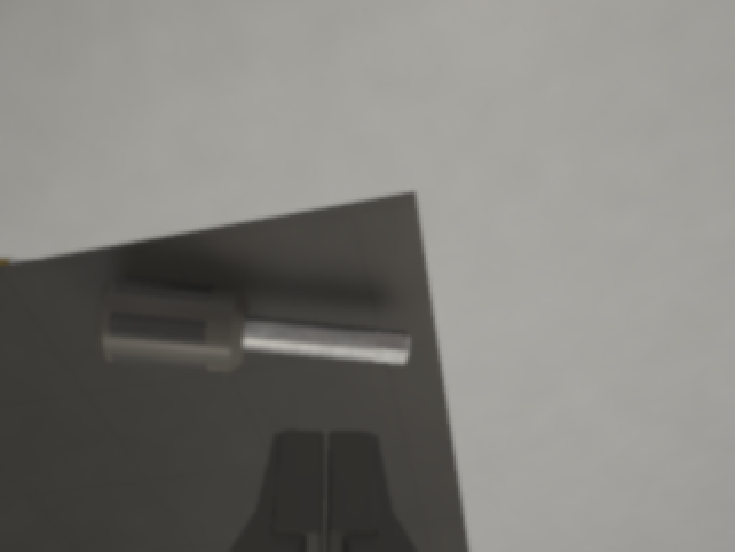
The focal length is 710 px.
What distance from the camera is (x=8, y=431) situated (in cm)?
24.6

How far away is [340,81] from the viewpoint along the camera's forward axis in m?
1.155

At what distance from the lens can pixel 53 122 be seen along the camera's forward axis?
3.873 ft

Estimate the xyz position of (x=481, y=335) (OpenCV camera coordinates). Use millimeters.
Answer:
(240, 130, 1495)

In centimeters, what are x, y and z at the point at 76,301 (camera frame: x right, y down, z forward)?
(-8.7, 0.8, 20.9)

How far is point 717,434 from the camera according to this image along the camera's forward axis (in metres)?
1.716

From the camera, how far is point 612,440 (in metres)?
1.724

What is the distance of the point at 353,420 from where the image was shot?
246 mm

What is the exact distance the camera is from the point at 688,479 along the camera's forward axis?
1832 mm

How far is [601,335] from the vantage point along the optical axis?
1.503m

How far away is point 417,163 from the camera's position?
4.086ft
